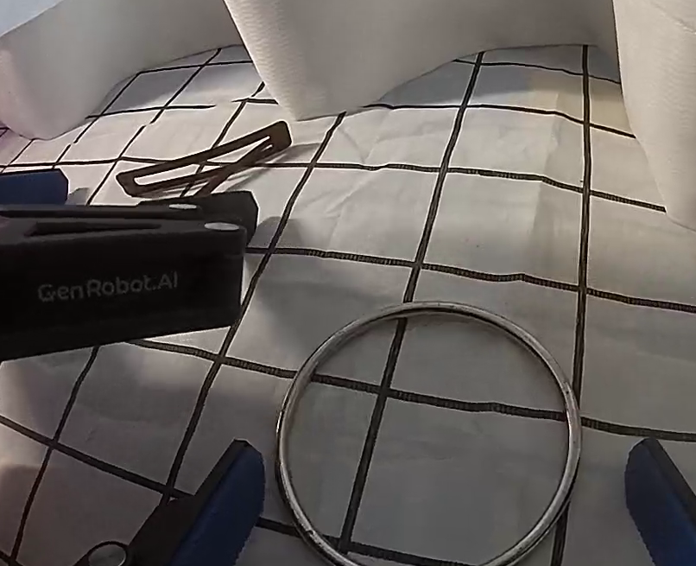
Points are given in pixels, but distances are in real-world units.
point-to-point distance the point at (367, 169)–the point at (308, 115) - 2in
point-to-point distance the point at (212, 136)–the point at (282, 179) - 2in
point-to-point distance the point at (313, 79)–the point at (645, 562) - 8in
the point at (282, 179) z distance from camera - 7in
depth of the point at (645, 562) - 4in
